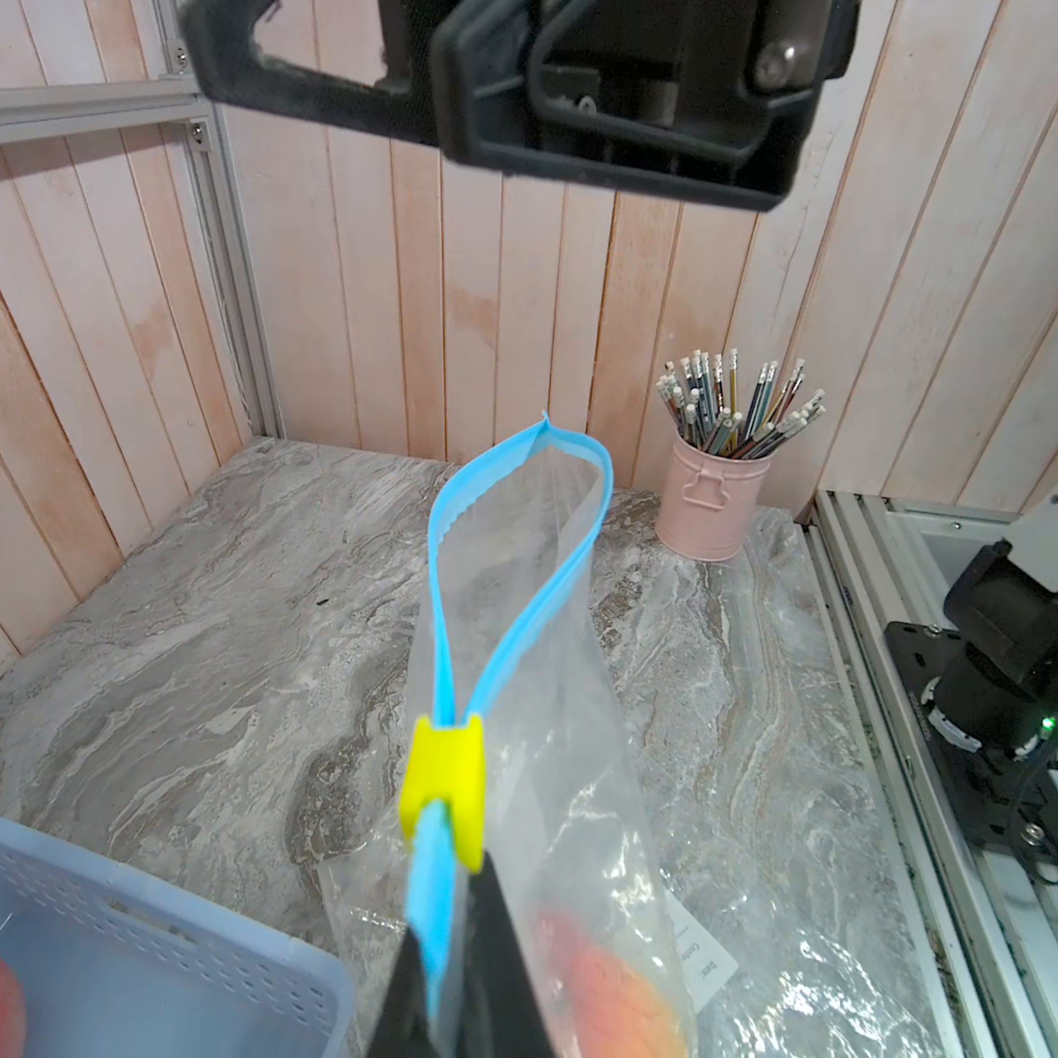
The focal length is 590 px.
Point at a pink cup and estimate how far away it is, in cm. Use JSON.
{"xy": [711, 490], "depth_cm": 56.7}
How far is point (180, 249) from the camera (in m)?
0.642
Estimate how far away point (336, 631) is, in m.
0.543
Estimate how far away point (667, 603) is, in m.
0.564
